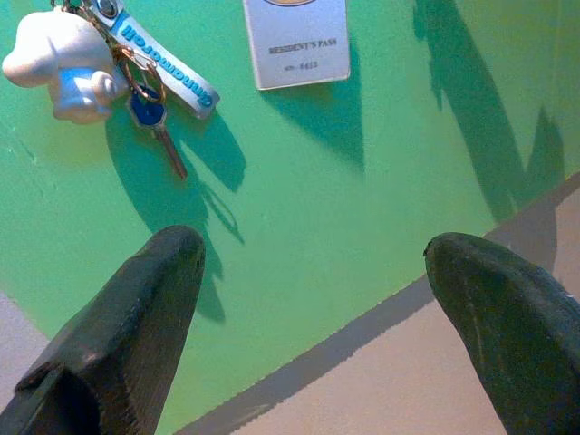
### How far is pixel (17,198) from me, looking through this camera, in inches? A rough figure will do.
7 inches

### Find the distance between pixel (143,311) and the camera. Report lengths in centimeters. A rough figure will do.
6 centimeters

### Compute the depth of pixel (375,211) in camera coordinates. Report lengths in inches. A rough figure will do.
11 inches

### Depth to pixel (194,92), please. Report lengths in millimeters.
170 millimeters

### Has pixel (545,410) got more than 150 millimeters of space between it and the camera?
no

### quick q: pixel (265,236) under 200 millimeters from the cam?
no

